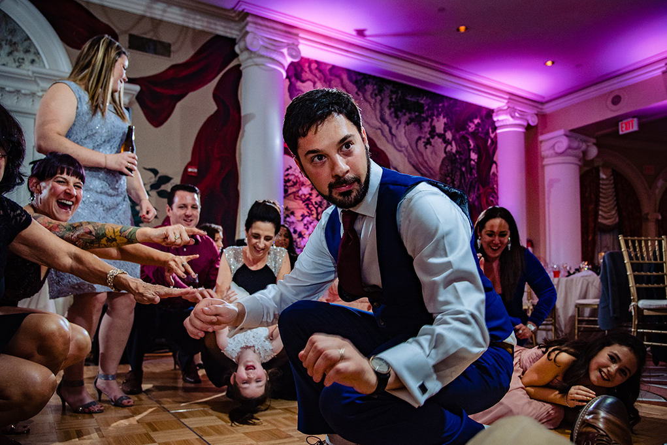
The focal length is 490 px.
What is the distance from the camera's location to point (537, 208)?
8188 millimetres

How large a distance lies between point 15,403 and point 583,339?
2.34 meters

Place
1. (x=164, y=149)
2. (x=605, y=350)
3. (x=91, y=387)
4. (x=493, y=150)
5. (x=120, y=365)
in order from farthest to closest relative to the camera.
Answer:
(x=493, y=150)
(x=164, y=149)
(x=120, y=365)
(x=91, y=387)
(x=605, y=350)

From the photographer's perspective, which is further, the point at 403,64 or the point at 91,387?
the point at 403,64

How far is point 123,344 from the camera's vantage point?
8.19 ft

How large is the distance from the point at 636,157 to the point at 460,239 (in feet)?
32.7

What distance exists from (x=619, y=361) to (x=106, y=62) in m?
2.78

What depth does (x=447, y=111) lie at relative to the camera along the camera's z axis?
7371 mm

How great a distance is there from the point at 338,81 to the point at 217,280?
160 inches

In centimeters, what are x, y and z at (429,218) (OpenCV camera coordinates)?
(21, -1, 108)

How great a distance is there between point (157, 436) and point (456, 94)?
6.60m

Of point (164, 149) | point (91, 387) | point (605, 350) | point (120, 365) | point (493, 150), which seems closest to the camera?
point (605, 350)

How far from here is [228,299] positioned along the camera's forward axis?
1.77 m

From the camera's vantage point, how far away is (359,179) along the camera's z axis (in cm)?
121

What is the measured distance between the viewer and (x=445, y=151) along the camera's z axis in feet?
23.9

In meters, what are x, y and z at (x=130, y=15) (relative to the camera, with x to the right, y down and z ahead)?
(-2.05, -2.09, 4.93)

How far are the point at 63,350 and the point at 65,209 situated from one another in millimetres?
853

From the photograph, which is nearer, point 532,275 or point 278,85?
point 532,275

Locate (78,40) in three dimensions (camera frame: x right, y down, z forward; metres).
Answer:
(-2.43, -1.73, 4.64)

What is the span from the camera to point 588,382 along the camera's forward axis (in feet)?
7.19

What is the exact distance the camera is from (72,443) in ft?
5.89

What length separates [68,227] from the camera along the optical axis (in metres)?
1.90

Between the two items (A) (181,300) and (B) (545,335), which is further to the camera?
(B) (545,335)
